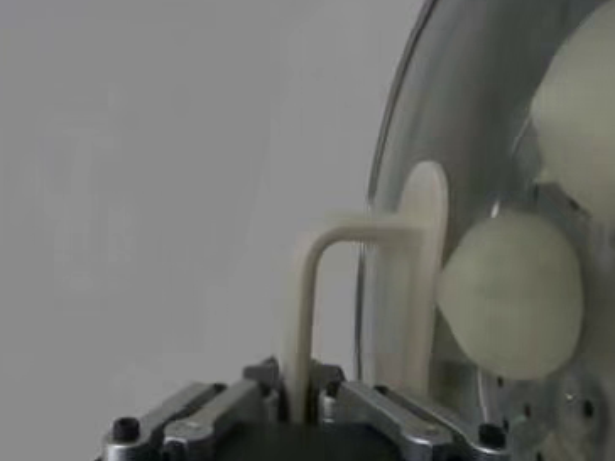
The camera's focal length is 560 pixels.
| estimated depth of the spot at pixel 250,142 | 46.3 centimetres. |
| depth of the spot at pixel 27,404 | 48.0 centimetres. |
| the spot at pixel 203,240 depth from viewpoint | 47.4 centimetres. |
| the spot at pixel 198,24 → the spot at pixel 27,404 length | 36.2 centimetres. |
| lens-to-spot at pixel 151,198 distance | 45.9 centimetres. |
| measured distance the spot at pixel 151,198 to the spot at pixel 250,142 | 9.6 centimetres. |
| the spot at pixel 151,215 to the spot at pixel 174,156 dist | 5.4 centimetres. |
| the spot at pixel 198,24 depth | 43.7 centimetres. |
